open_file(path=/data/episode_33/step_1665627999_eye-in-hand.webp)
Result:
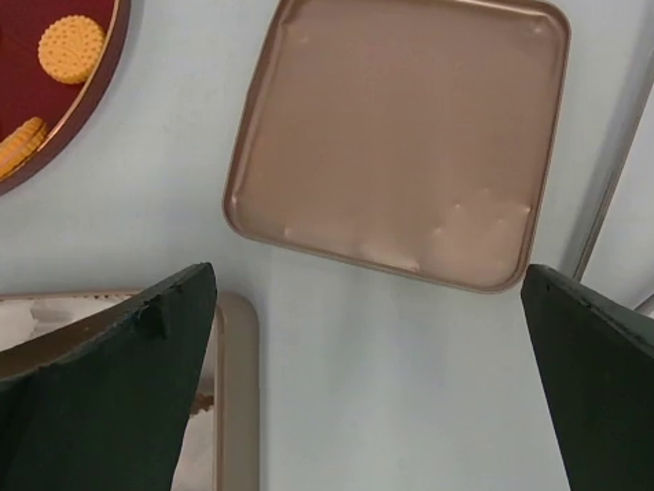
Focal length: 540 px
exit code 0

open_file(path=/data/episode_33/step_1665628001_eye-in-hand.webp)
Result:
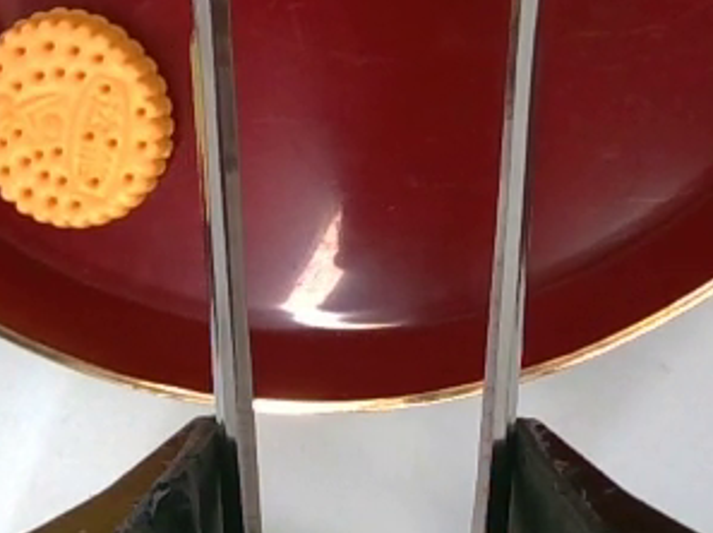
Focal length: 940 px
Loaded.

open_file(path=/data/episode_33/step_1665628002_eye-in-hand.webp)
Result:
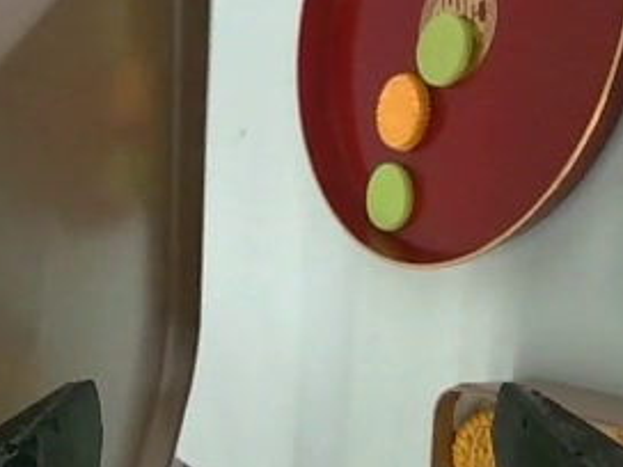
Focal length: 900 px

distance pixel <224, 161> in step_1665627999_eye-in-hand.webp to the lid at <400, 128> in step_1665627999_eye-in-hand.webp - 11.4 centimetres
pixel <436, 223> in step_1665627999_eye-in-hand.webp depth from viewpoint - 31.4 centimetres
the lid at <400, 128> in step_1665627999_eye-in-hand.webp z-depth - 32.6 centimetres
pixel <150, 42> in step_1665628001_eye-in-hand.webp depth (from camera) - 21.8 centimetres
